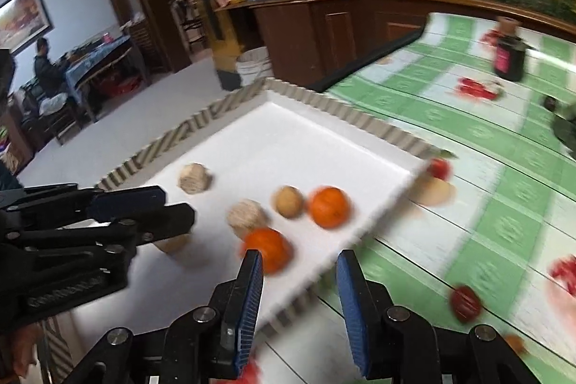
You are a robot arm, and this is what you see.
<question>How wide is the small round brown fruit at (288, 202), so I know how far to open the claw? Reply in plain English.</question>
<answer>About 2.5 cm across.</answer>
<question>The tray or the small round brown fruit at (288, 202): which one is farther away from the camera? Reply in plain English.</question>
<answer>I think the tray.</answer>
